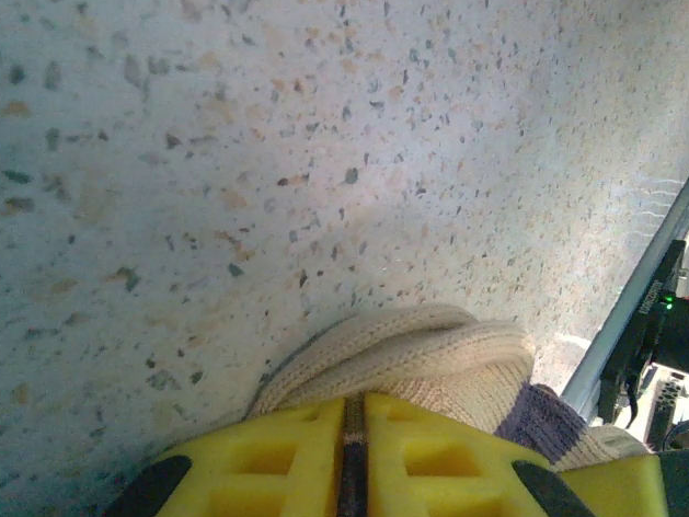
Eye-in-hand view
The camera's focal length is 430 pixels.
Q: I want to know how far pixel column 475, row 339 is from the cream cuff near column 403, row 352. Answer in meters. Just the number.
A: 0.023
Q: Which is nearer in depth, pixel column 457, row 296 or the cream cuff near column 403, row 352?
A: cream cuff near column 403, row 352
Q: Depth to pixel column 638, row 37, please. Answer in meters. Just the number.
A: 0.198
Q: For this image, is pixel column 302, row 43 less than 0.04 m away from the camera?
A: No.
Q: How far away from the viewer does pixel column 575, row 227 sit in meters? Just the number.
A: 0.194
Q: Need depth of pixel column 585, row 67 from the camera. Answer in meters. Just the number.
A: 0.161
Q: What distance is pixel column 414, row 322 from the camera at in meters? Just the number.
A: 0.097
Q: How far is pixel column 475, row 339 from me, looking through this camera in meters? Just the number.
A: 0.102
